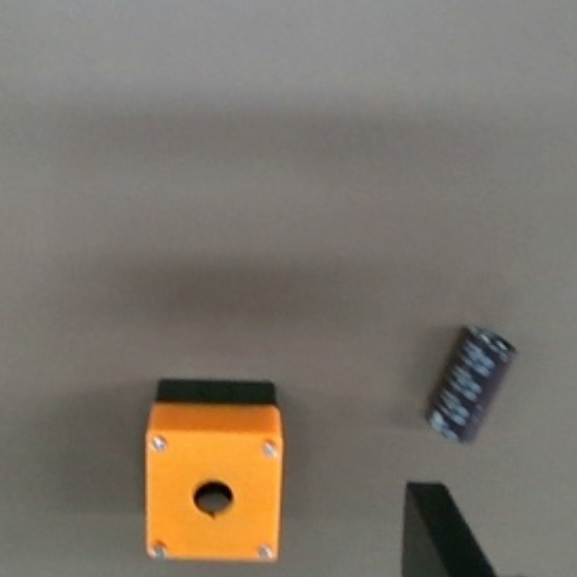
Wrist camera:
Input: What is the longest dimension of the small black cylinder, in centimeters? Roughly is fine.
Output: 6 cm.
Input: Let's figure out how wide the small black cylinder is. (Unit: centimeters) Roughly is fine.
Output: 3 cm.
